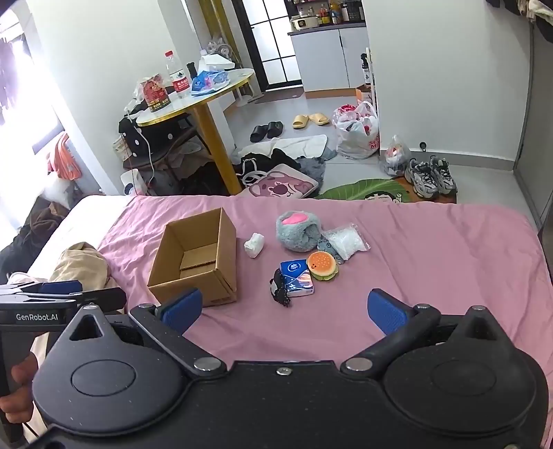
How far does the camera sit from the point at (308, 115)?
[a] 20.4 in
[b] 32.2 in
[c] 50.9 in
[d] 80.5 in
[d]
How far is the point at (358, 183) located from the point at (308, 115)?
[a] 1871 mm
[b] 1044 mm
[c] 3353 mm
[b]
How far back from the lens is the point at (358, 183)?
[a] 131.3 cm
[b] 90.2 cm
[a]
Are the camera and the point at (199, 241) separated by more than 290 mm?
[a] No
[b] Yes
[b]
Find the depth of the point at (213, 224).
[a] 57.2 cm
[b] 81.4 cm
[a]
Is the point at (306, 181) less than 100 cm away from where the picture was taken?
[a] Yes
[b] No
[b]
